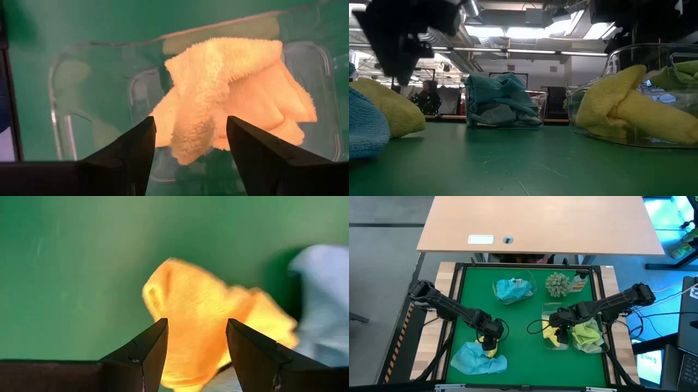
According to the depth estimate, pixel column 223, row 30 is 20.7 cm from the camera.
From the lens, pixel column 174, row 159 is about 22.3 cm away.
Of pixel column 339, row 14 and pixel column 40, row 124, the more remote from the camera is pixel column 40, row 124.
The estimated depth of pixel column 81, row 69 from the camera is 24.5 cm.
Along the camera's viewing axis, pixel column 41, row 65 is 25.8 cm out.
